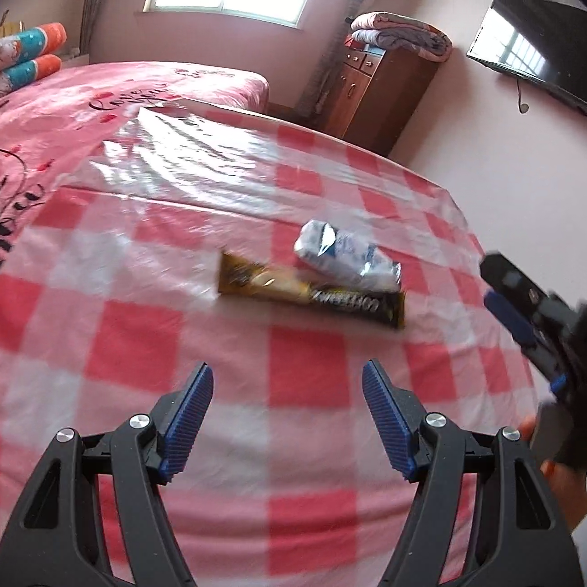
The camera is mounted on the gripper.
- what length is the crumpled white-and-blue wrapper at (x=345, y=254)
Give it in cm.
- 9.4 cm
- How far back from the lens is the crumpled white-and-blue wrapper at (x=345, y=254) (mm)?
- 215 mm
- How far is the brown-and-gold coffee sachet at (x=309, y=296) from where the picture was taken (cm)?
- 19.2 cm
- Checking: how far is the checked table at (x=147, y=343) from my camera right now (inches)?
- 6.0 in
